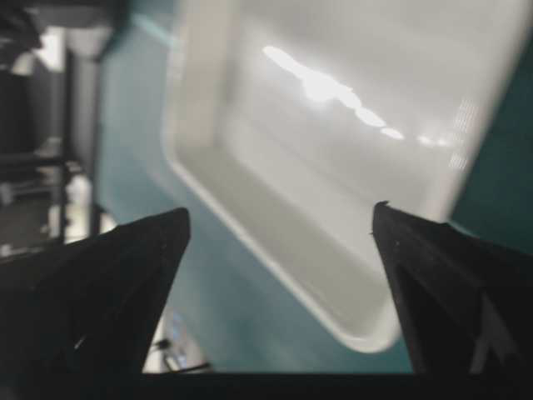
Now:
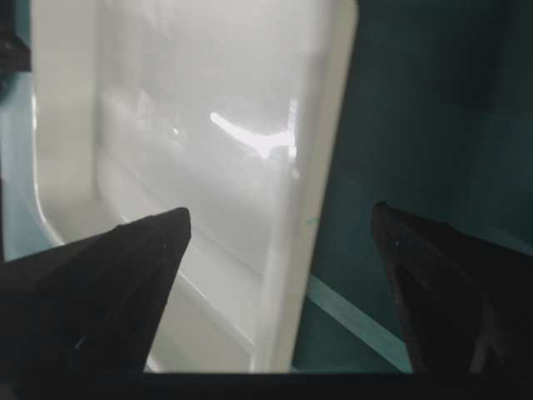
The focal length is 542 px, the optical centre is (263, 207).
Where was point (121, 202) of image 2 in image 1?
[246, 151]
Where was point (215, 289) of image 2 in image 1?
[343, 229]
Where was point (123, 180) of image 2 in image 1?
[251, 132]
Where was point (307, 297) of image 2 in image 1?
hidden
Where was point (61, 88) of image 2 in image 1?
[199, 48]
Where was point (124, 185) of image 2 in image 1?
[252, 137]
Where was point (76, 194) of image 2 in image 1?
[201, 142]
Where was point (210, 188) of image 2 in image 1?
[348, 145]
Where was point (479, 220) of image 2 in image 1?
out of view
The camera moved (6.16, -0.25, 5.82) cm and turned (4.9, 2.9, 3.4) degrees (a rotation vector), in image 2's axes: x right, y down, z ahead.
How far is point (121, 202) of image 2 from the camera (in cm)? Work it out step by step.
Match in image 1: (246, 151)
Lens distortion: small
With the camera's turn undone = (246, 151) rotated by (-4.9, -2.9, -3.4) degrees = (217, 199)
Shift in x = 217 - 121 = 96 px
Pixels from centre = 217 - 263 = -46 px
Depth = (focal length * move right - pixels from centre * move ahead) / shift = (542 * 6.16 - (-46) * 5.82) / 96 = (3338.72 - (-267.72)) / 96 = 3606.44 / 96 = 37.6 cm
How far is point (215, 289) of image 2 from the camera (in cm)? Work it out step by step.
Match in image 1: (343, 229)
Lens distortion: small
With the camera's turn undone = (343, 229) rotated by (-4.9, -2.9, -3.4) degrees = (318, 271)
Shift in x = 318 - 215 = 103 px
Pixels from centre = 318 - 263 = 55 px
Depth = (focal length * move right - pixels from centre * move ahead) / shift = (542 * 6.16 - 55 * 5.82) / 103 = (3338.72 - 320.1) / 103 = 3018.62 / 103 = 29.3 cm
